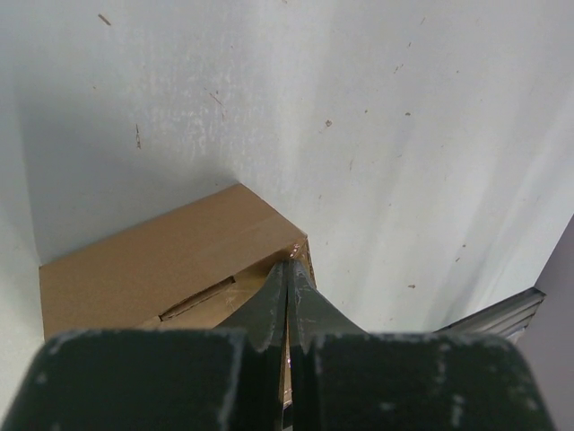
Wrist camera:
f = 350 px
camera range to the spot at (151,199): 16.9 cm
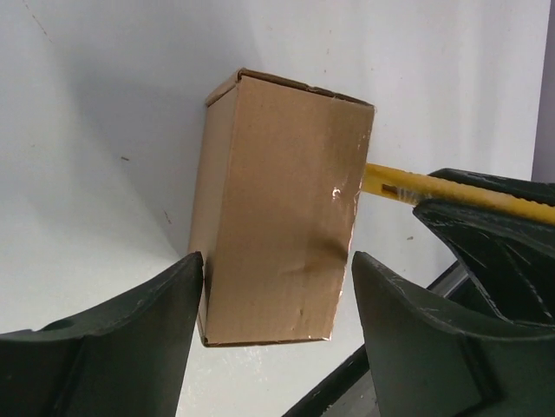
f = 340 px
camera range to the spot at (421,25): 32.8 cm
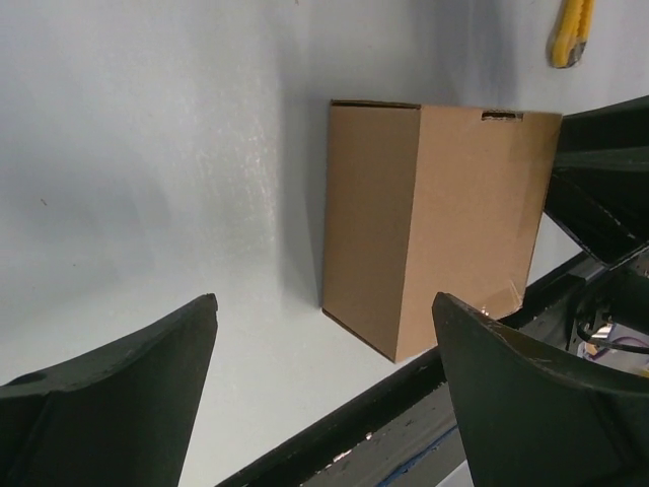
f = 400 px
camera range to the spot at (473,340): 10.9 cm
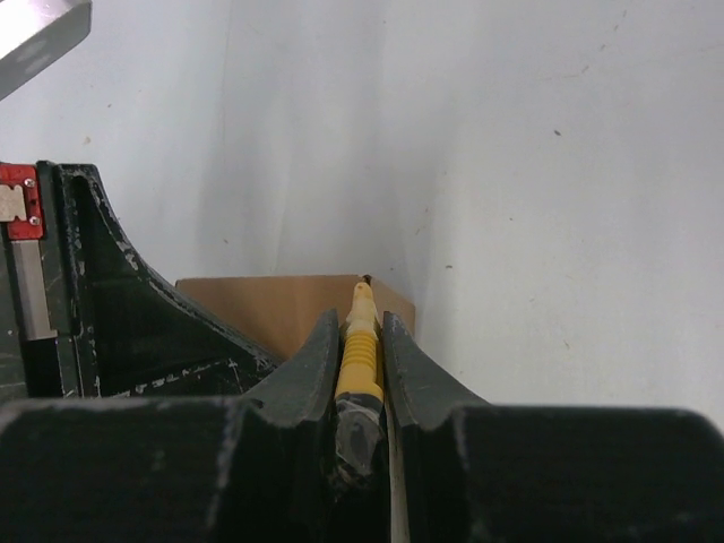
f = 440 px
camera range to the spot at (412,139): 32.7 cm
